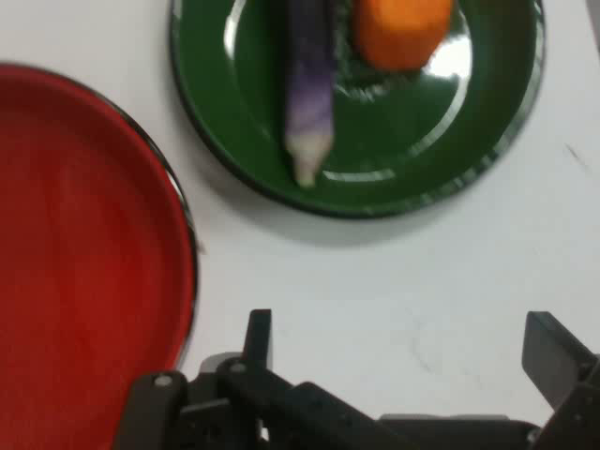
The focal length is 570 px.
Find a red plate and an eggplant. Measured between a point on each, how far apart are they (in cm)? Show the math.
Red plate: pixel (98, 252), depth ≈ 35.0 cm
Eggplant: pixel (309, 96), depth ≈ 33.4 cm
Gap across the image ≈ 15.9 cm
Depth gap = 35.0 − 33.4 = 1.6 cm
Straight-line distance = √(gap across the image² + depth gap²) = √(15.9² + 1.6²) = 16.0 cm
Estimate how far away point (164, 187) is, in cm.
32.0
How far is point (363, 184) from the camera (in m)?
0.354
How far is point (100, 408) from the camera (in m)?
0.340
